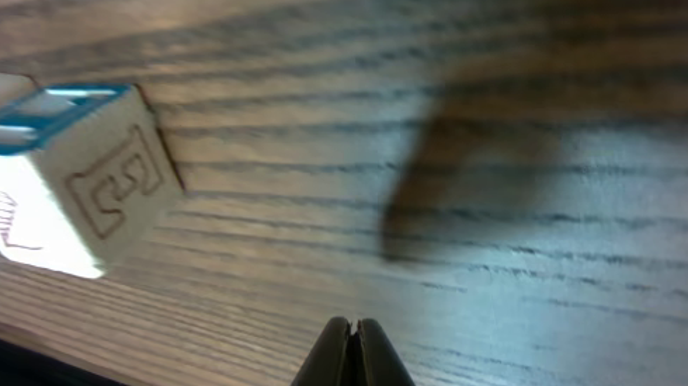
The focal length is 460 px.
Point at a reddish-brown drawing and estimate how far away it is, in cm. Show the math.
Position in the image: (122, 173)
Opposite edges: (81, 211), (152, 156)
Apparent size = √((152 − 81)² + (211 − 156)²) = 90 px
Actual size ≈ 2.0 cm
Distance from the camera = focal length × actual size / apparent size = 460 × 2.0 / 90 = 10.2 cm
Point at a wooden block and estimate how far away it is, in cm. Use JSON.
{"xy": [69, 185], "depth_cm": 8.8}
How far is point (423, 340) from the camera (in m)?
0.119
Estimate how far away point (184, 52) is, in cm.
9.1
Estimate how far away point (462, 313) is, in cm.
10.8
